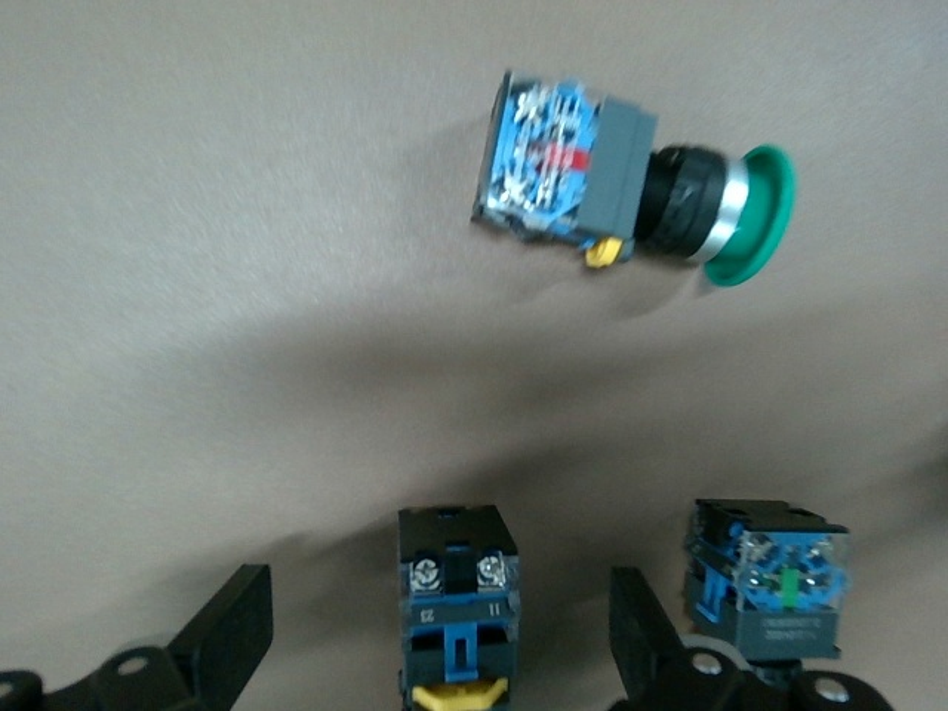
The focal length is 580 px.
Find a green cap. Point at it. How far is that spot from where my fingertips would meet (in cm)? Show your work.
Where the fingertips would meet: pixel (442, 578), depth ≈ 16.4 cm
Green cap: pixel (772, 184), depth ≈ 15.5 cm
Ahead = object depth - fingertip depth = 15.5 - 16.4 = -0.9 cm
Right of the fingertips ≈ 9.0 cm
Down from the fingertips ≈ -11.1 cm
Straight-line distance = √(ahead² + right² + down²) = √((-0.9)² + 9.0² + (-11.1)²) = 14.3 cm
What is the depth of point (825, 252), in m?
0.19
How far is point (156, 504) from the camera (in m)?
0.16
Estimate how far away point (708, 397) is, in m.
0.19
